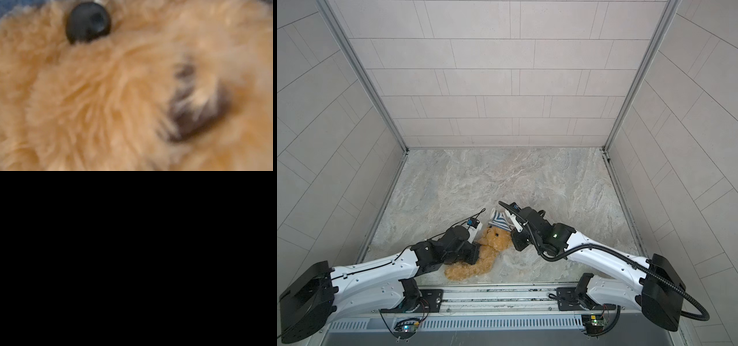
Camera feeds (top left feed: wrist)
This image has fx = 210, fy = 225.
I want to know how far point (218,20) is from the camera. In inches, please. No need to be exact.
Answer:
3
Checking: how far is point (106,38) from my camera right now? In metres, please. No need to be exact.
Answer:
0.07
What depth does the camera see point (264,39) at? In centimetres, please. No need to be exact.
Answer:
8
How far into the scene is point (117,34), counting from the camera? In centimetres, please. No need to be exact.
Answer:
7
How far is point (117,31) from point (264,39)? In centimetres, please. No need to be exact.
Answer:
4
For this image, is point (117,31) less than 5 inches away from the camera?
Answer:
yes
